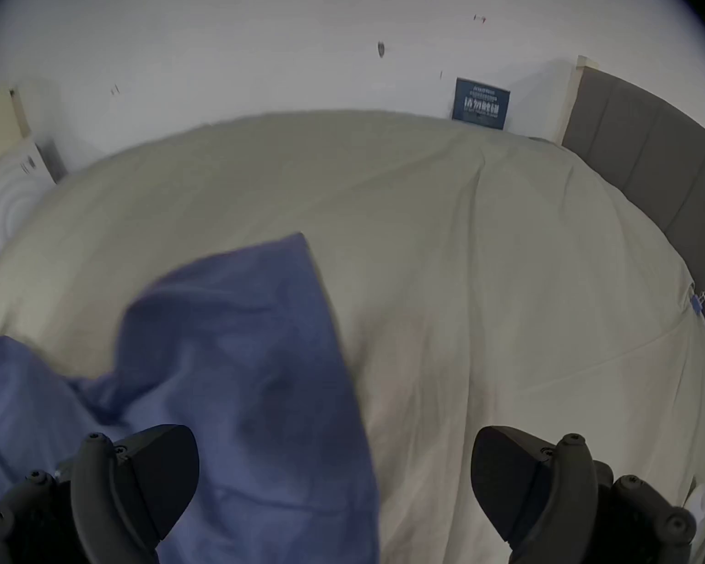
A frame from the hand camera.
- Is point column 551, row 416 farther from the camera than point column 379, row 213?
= no
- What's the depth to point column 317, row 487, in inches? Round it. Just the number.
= 5
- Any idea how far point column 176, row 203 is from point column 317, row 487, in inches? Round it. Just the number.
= 14
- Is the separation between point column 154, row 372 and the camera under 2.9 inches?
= no
